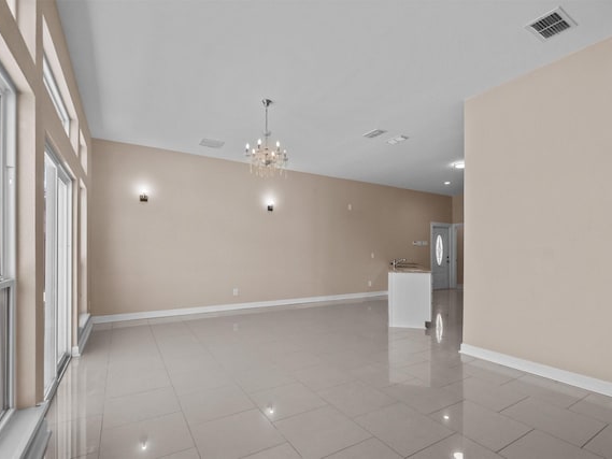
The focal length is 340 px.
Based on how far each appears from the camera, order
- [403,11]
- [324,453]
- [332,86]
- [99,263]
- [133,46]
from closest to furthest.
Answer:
[324,453]
[403,11]
[133,46]
[332,86]
[99,263]

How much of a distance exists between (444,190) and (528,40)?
24.7 ft

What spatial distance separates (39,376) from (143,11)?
280cm

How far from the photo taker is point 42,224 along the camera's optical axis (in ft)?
7.78

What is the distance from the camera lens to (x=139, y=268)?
6144 mm

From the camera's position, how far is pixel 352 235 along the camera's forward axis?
29.1 feet

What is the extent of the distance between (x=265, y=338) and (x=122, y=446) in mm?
2753

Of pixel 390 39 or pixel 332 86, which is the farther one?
pixel 332 86

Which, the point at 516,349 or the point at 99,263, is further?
the point at 99,263

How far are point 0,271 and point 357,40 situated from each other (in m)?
3.17

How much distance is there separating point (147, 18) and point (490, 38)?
2.95 meters

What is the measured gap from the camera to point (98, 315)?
5812mm

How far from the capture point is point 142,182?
621 centimetres

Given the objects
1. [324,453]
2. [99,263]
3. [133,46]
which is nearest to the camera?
[324,453]

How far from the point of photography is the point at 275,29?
9.49ft

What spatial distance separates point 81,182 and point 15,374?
309cm

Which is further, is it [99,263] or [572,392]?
[99,263]

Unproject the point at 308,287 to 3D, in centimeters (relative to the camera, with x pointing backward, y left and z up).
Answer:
(-806, -6, -139)

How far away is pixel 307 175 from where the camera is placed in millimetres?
8180

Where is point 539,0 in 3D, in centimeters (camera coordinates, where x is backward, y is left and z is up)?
(-252, -176, 173)

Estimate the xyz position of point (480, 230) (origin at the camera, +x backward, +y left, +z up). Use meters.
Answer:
(-4.06, -2.12, -0.01)

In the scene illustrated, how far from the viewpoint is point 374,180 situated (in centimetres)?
890

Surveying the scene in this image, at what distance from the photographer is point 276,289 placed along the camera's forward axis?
299 inches
